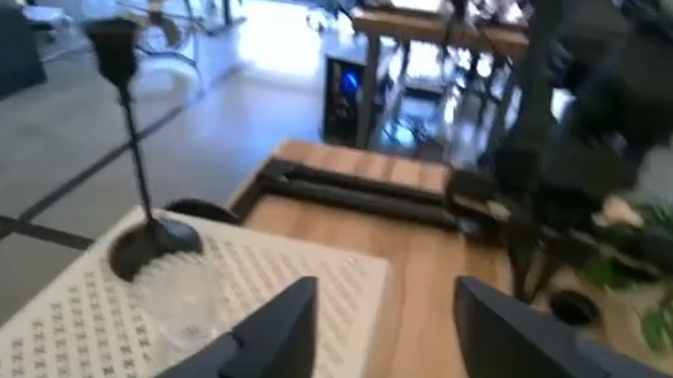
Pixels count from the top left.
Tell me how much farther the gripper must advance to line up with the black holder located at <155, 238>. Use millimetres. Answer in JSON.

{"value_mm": 208}

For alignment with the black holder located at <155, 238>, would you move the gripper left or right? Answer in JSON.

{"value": "left"}

